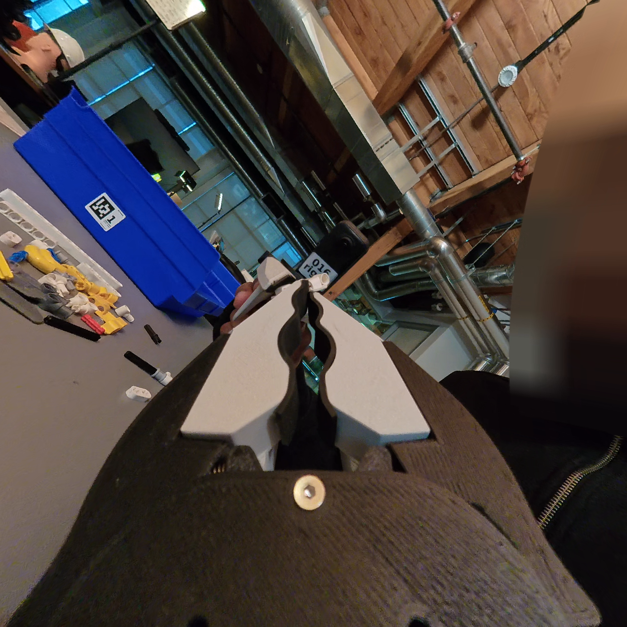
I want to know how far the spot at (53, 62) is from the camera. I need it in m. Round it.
Roughly 1.83 metres.
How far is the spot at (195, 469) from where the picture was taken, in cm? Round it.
I'd estimate 6 centimetres.
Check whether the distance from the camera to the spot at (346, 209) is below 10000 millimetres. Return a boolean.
true
